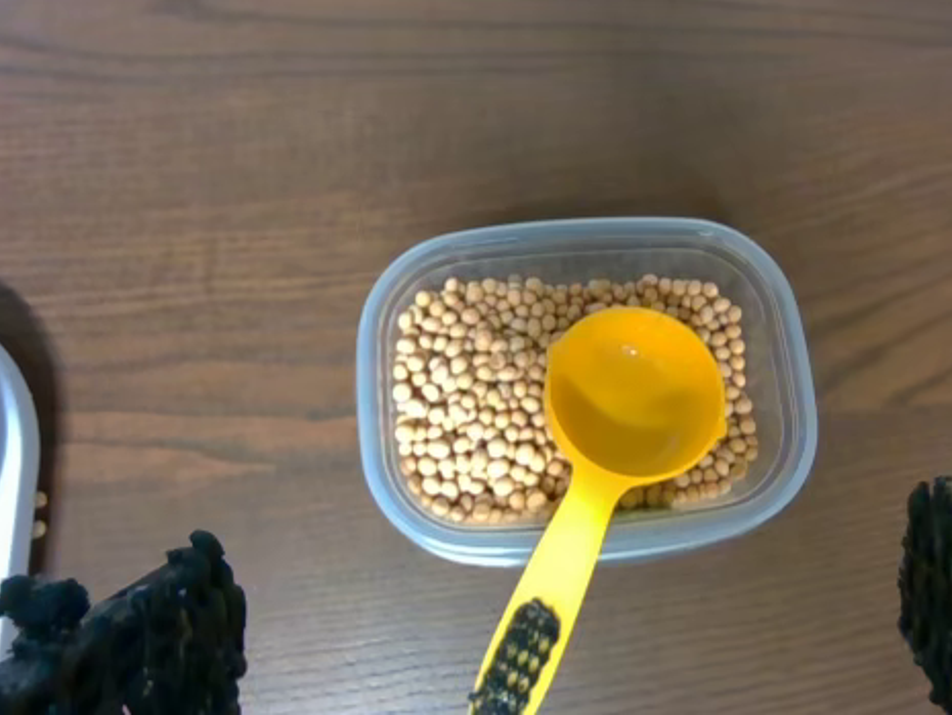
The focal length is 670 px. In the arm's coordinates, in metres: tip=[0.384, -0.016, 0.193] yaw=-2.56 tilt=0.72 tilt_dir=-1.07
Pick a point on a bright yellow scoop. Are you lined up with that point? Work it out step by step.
Bright yellow scoop: pixel (635, 396)
Where the gripper would land if lowered vertically: (519, 560)
Error right in the image ≈ 0.042 m
Error up in the image ≈ 0.059 m
Image right, in the arm's axes = (cos(yaw), sin(yaw)) = (cos(-2.56), sin(-2.56)) = (-0.836, -0.549)
Image up, in the arm's axes = (-sin(yaw), cos(yaw)) = (0.549, -0.836)
Move = error right · image right + error up · image up = 0.042 · (-0.836, -0.549) + 0.059 · (0.549, -0.836) = (-0.003, -0.072) m
Goal = tip + move = (0.384, -0.016) + (-0.003, -0.072) = (0.381, -0.088) m
Distance to move = √((-0.003)² + (-0.072)²) = 0.072 m
Lined up (within 0.02 m)? 0.072 ≥ 0.02, so no
